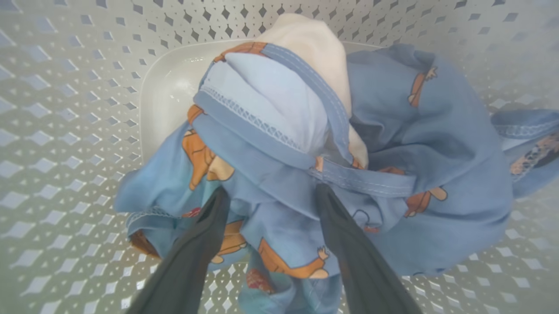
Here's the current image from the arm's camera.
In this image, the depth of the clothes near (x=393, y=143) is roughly 0.120 m.
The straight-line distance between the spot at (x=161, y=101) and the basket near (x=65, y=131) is 0.067 m.
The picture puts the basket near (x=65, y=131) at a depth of 0.110 m.
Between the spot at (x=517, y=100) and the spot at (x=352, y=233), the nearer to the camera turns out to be the spot at (x=352, y=233).
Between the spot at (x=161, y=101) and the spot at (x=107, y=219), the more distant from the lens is the spot at (x=161, y=101).
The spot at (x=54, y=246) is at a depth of 0.100 m.
